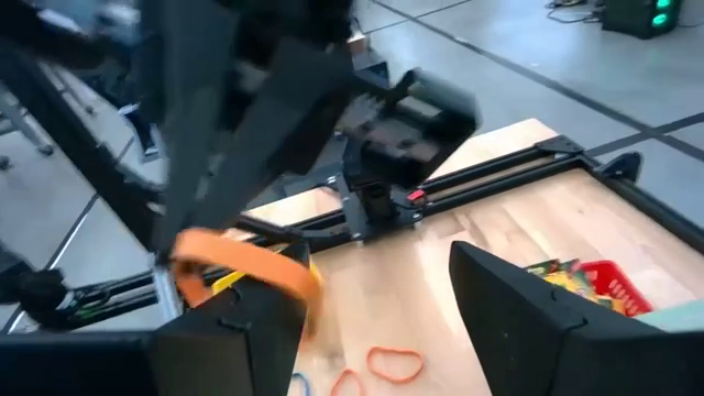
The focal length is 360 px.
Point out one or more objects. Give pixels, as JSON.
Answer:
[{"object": "hanging band", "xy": [252, 267]}]

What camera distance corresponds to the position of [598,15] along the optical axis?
329.9 centimetres

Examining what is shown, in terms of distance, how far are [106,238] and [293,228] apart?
2.356m

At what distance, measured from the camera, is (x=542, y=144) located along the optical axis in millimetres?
683

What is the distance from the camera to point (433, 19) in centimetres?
447.1

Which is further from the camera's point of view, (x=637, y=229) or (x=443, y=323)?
(x=637, y=229)

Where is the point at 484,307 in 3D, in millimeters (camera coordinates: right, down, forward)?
(32, 27, 85)

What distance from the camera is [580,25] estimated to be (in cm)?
329.3

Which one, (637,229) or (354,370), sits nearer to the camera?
(354,370)

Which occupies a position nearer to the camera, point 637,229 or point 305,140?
point 305,140

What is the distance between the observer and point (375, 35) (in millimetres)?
4491

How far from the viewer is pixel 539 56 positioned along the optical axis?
9.897 ft

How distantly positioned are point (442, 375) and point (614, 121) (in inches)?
90.31

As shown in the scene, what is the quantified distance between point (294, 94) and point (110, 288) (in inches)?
28.69

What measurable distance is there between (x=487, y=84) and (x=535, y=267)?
9.092 feet

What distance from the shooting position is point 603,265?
0.418m

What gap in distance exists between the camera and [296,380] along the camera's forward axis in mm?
460

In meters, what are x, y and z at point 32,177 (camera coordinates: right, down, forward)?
(-3.246, -0.184, 3.620)
